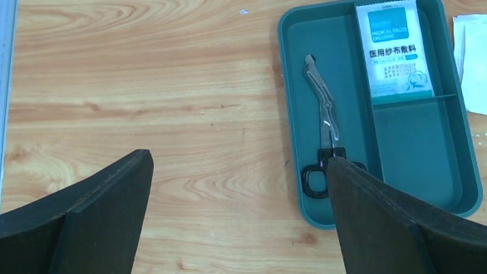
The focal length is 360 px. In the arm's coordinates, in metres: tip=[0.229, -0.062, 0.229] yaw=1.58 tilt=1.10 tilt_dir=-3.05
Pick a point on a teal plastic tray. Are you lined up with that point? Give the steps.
Teal plastic tray: at (405, 137)
Spot straight below the gripper: (274, 183)
Error right in the picture ≈ 0.127 m
Error up in the picture ≈ 0.046 m
Picture right, in the arm's axes = (cos(yaw), sin(yaw)) = (cos(1.58), sin(1.58)) = (-0.009, 1.000)
Picture up, in the arm's axes = (-sin(yaw), cos(yaw)) = (-1.000, -0.009)
Move = error right * picture right + error up * picture up = 0.127 * (-0.009, 1.000) + 0.046 * (-1.000, -0.009) = (-0.047, 0.127) m
Goal = tip + move = (0.229, -0.062) + (-0.047, 0.127) = (0.182, 0.065) m
Distance to move = sqrt((-0.047)^2 + 0.127^2) = 0.135 m
Lined up (within 0.02 m)? 0.135 >= 0.02, so no
